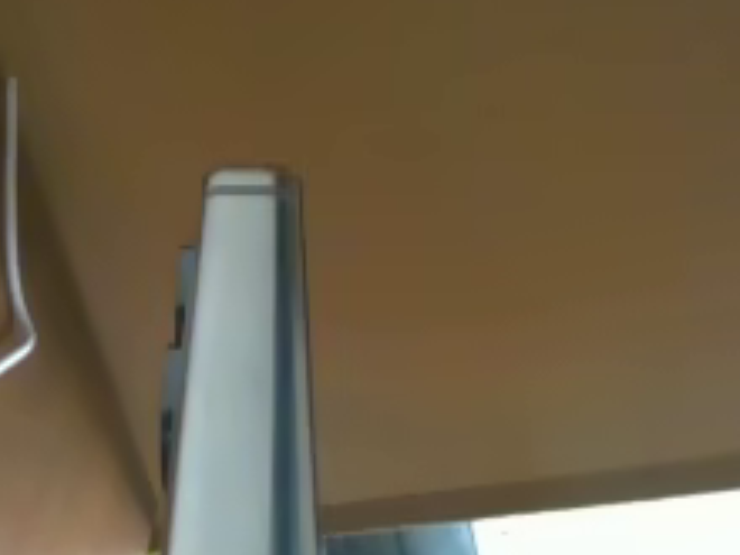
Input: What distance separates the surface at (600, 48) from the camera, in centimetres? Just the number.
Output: 84.5
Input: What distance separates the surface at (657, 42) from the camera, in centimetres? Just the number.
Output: 84.2
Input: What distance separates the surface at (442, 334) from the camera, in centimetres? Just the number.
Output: 92.9
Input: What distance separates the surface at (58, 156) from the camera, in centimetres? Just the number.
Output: 89.3
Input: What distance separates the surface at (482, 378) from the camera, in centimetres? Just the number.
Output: 94.1
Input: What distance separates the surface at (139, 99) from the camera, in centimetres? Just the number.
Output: 87.3
